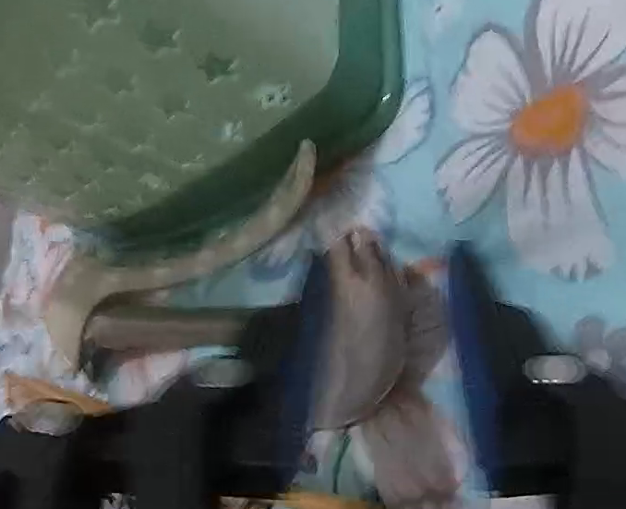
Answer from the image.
Question: Now determine: the point at [541, 472] or the metal spoon at [367, 340], which is farther from the camera?
Answer: metal spoon at [367, 340]

Question: Tell me the distance between the point at [414, 357] and the metal spoon at [367, 340]. Give it in inches.
Answer: 0.5

Question: what's the real distance the point at [544, 243] to the point at [381, 260]
Give it in inches.
Answer: 1.5

Question: Any idea how far the point at [484, 333] is from the point at [574, 45] in inches?
Answer: 2.4

Question: Depth estimate for the point at [414, 357], please. Give it in inches.
Answer: 4.7

